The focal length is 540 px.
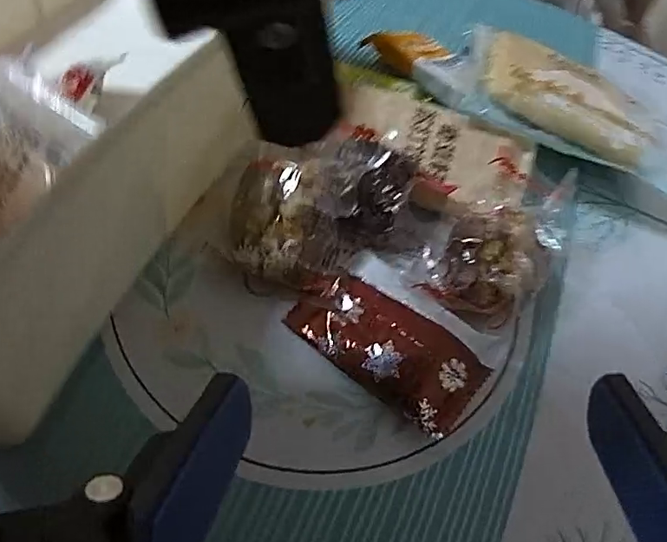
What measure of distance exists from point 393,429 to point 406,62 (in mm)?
224

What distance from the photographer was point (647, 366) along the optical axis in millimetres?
234

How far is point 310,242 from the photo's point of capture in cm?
22.6

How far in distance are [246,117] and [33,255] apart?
138 mm

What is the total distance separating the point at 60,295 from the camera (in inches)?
6.49

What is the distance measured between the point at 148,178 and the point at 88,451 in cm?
10.9

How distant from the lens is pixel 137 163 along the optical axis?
0.179 m

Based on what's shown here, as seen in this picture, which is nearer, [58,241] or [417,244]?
[58,241]

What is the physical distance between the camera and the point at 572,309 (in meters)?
0.249

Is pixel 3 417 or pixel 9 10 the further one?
pixel 9 10

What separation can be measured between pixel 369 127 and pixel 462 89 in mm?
69

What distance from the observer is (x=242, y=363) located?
21.7 centimetres

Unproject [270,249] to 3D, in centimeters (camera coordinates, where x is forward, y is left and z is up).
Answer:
(22.3, 2.7, 0.9)

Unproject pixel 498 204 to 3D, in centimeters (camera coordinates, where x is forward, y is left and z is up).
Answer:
(25.9, -8.3, 3.4)

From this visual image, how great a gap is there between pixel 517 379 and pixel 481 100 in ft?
0.503

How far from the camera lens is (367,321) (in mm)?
221

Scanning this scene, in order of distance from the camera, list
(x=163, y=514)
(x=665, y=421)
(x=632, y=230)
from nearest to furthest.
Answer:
(x=163, y=514), (x=665, y=421), (x=632, y=230)

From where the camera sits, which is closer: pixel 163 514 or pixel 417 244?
pixel 163 514

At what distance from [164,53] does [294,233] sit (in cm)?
19.2

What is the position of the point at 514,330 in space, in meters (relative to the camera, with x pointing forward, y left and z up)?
(0.239, -0.084, -0.029)

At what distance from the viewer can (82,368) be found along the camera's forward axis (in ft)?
0.676

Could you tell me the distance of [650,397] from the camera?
0.224 m

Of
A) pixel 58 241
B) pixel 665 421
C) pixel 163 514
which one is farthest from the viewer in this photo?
pixel 665 421
